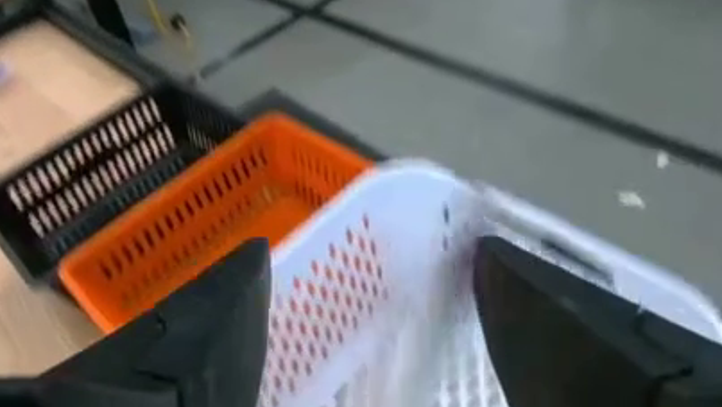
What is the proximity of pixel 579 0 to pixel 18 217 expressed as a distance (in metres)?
2.17

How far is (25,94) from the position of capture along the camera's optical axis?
1.725 ft

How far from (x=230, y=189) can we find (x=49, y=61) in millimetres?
353

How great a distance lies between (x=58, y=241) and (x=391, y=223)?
0.783 ft

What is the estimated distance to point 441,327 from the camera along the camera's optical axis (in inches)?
11.89

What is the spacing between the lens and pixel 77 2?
2.208ft

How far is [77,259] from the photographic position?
0.955 feet

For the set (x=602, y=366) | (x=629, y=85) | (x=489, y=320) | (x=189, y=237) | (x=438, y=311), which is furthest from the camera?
(x=629, y=85)

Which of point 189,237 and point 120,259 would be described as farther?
point 189,237

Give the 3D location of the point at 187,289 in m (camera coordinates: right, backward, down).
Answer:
(-0.024, -0.081, 0.012)

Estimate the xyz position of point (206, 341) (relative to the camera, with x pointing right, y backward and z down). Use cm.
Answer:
(-1.8, -6.7, 1.6)

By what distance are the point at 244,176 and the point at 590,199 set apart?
1.27 meters

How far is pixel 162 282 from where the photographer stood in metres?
0.34

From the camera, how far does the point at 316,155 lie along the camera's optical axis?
0.34 meters

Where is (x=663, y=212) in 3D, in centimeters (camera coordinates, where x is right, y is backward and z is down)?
(69.8, -140.9, 1.8)

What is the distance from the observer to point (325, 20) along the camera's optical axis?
2.29 metres

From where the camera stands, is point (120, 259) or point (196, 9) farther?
point (196, 9)

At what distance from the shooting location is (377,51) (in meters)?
2.07

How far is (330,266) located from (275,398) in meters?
0.07

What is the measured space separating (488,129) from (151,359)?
66.63 inches

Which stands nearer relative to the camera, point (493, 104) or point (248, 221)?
point (248, 221)

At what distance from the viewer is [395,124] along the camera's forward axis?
1.77 meters

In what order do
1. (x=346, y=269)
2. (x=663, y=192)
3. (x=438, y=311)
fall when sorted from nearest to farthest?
(x=346, y=269) < (x=438, y=311) < (x=663, y=192)
